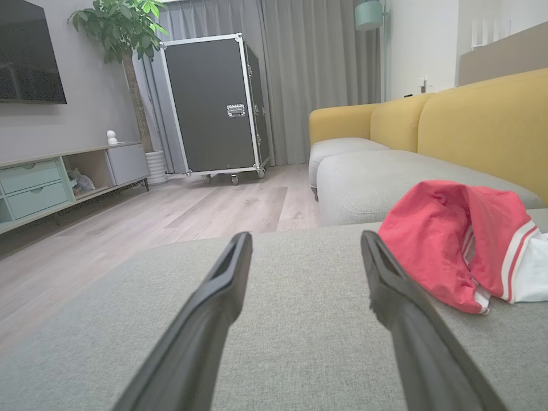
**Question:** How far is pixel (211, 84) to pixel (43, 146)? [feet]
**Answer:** ~4.6 ft

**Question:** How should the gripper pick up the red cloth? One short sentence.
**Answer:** Pinch a raised fold of the fabric and lift it gently.

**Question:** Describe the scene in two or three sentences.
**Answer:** This is a living room with a yellow and grey sofa, and a red and white piece of cloth lies crumpled on the grey upholstery in front. A low cabinet and a leafy potted plant stand on the left, below and beside a wall-mounted screen. A large black case on wheels stands in front of grey curtains at the back.

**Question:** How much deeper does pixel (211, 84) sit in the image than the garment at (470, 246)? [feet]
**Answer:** ~7.7 ft

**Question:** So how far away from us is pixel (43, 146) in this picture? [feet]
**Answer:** ~7.6 ft

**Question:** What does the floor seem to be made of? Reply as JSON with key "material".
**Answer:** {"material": "wood or wood-look planks"}

